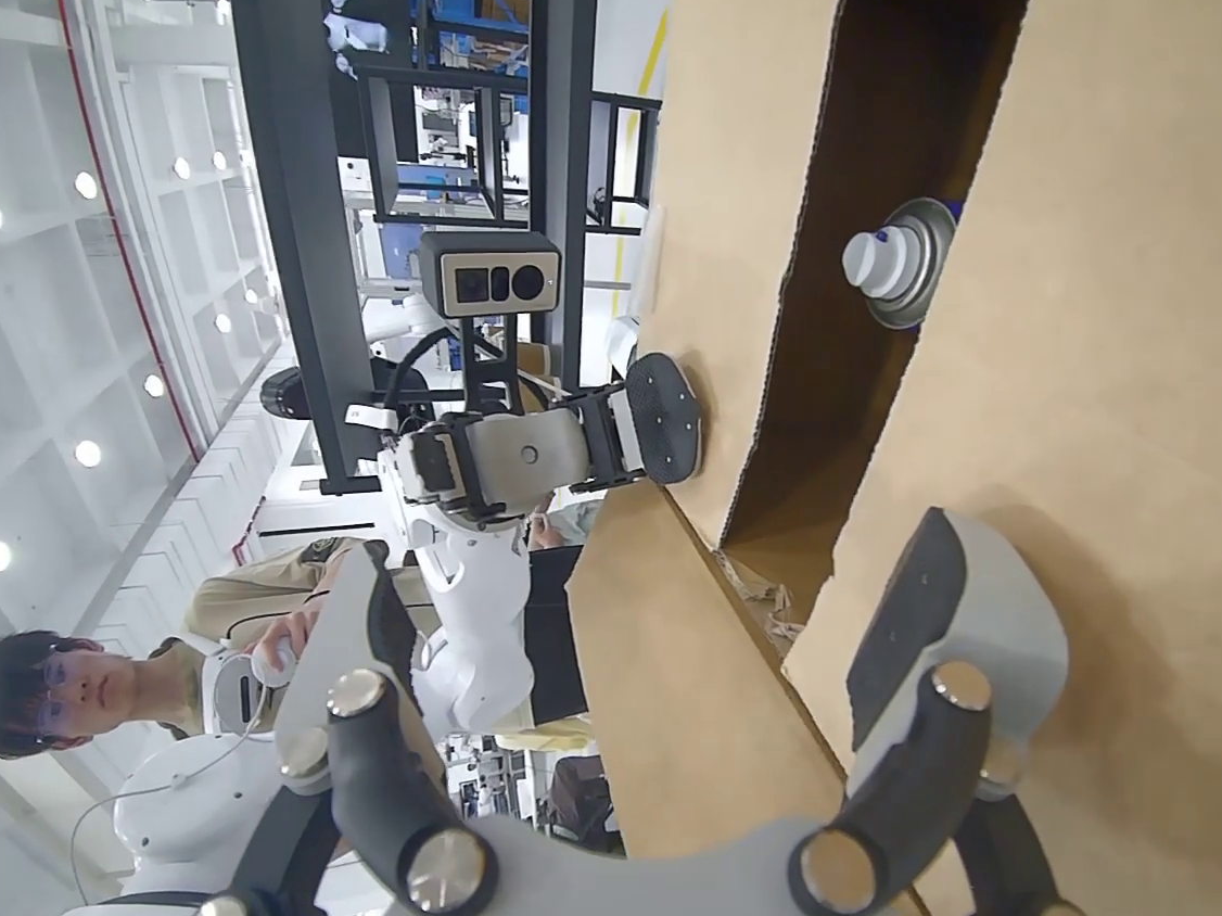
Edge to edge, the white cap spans 1.0in.
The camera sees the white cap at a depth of 6.3in.
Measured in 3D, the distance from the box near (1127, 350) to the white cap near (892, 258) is 3.9in.
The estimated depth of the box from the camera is 3.0in.
